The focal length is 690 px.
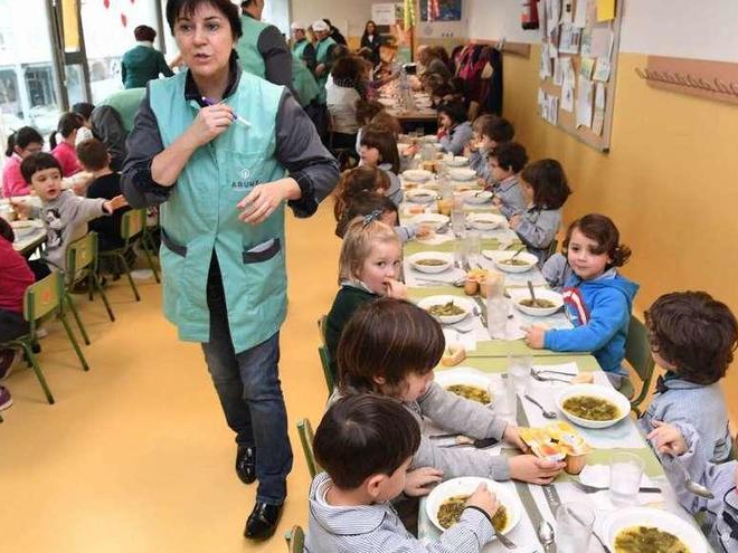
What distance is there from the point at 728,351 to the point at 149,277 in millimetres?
4638

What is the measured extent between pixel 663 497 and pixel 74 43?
772 centimetres

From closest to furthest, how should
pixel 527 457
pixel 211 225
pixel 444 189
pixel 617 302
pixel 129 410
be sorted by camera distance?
pixel 527 457, pixel 211 225, pixel 617 302, pixel 129 410, pixel 444 189

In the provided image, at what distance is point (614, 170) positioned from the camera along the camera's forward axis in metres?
4.84

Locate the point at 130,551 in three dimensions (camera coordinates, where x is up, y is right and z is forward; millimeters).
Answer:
(-1074, -930, 2722)

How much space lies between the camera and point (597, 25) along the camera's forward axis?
5041 mm

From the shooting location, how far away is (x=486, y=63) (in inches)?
331

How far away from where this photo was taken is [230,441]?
11.1ft

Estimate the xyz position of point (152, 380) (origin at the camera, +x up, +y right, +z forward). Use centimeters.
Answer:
(-60, -125, 403)

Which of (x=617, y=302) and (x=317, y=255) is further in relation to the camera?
(x=317, y=255)

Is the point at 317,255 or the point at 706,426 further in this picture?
the point at 317,255

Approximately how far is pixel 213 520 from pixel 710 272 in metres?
2.66

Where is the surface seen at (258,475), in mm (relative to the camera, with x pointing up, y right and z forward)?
(-766, -423, 2663)

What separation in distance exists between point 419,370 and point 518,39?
7.37 metres

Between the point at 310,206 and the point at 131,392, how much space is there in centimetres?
220

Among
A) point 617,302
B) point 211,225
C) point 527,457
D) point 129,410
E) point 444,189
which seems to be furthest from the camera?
point 444,189

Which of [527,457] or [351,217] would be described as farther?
[351,217]

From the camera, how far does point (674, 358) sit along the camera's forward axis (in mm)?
2004

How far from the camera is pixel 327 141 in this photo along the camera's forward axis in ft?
28.3

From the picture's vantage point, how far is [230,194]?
84.9 inches

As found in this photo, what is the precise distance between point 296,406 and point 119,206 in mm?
2183

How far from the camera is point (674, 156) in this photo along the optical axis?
386cm

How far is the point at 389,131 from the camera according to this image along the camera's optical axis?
5115 mm
